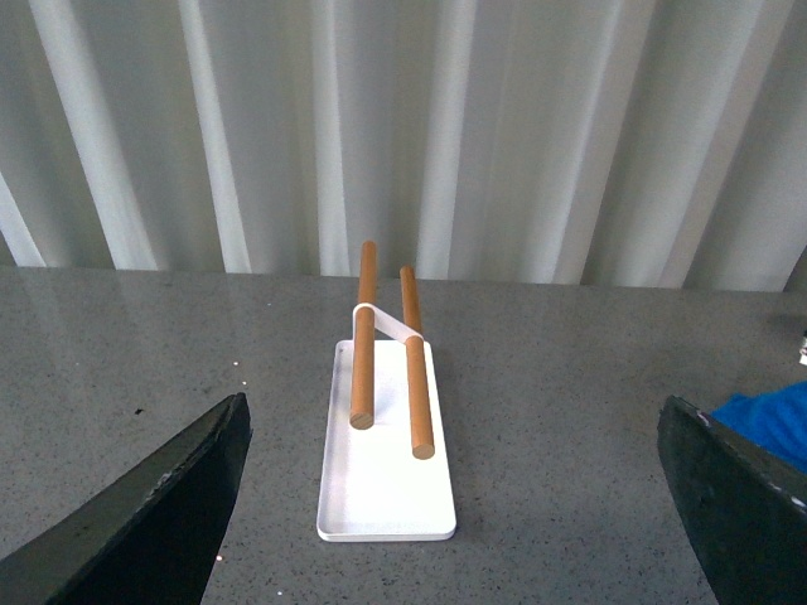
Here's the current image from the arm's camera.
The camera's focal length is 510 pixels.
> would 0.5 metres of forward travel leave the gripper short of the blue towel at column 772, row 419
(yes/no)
No.
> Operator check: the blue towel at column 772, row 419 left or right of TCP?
Right.
